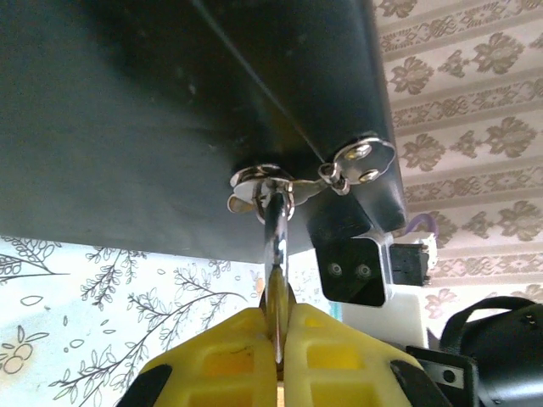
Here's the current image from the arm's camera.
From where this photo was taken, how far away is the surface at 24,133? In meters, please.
Maybe 0.061 m.
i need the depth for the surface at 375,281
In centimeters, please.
Estimated at 18.2 cm.
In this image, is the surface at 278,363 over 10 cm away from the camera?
No.
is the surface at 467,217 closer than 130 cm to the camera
Yes.
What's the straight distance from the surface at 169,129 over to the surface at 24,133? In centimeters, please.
That's roughly 2.6 cm.
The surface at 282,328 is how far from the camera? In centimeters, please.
Roughly 7.5 cm.
